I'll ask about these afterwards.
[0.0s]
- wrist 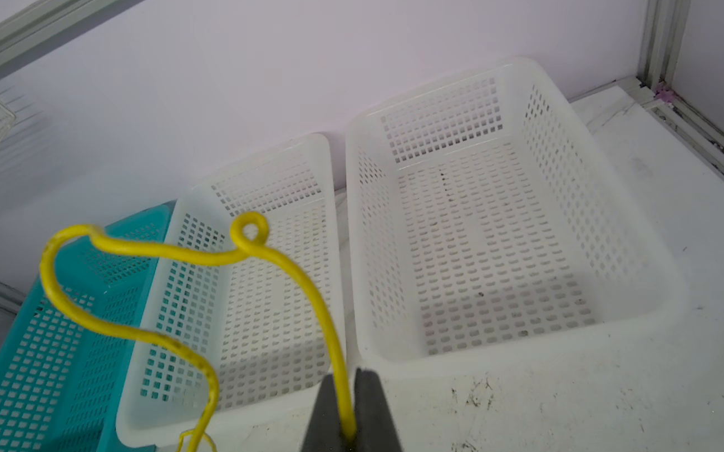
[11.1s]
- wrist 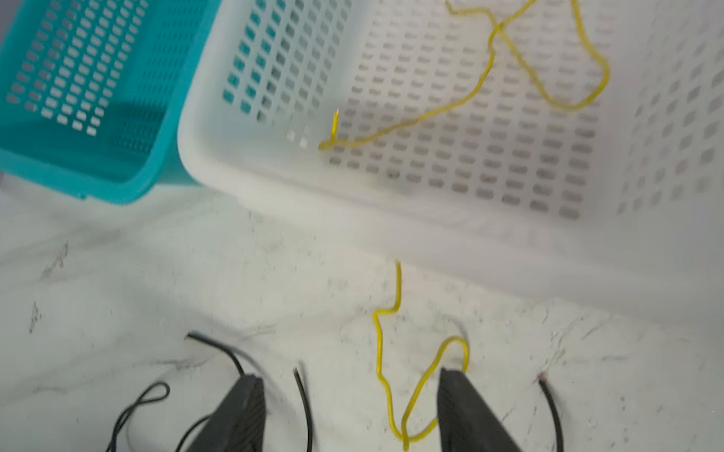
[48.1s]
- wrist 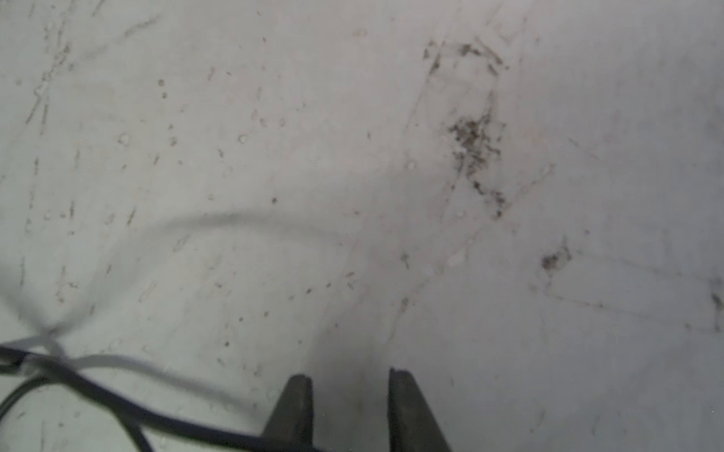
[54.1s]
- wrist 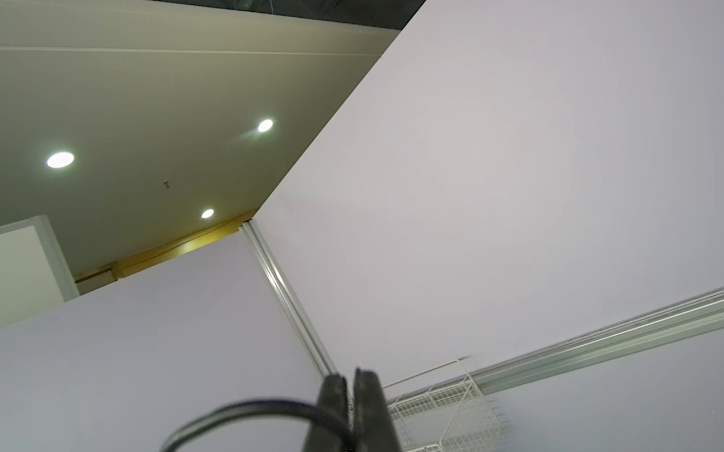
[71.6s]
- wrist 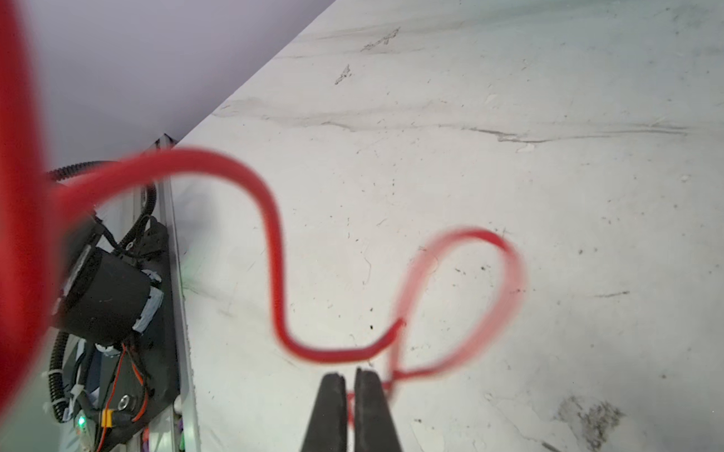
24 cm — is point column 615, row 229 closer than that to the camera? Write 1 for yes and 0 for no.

1

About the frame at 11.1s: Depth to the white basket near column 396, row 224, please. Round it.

16 cm.

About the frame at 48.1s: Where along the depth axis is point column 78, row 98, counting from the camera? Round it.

Maybe 10 cm.

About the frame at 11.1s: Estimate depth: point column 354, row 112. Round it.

Point column 354, row 112 sits about 28 cm away.

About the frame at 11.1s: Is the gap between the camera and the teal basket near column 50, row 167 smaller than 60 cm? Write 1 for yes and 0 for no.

1

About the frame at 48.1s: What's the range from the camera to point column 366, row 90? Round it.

Roughly 10 cm from the viewpoint.

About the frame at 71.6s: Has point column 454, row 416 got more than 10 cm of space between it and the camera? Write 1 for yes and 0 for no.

1

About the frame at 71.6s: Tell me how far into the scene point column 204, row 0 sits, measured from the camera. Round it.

Looks like 47 cm.

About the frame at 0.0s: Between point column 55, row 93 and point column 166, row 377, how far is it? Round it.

roughly 37 cm

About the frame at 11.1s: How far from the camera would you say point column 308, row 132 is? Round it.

The depth is 28 cm.

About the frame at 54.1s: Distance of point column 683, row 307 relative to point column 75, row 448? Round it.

I'd say 93 cm.

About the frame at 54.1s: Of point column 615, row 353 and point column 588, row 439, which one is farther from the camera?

It's point column 588, row 439.

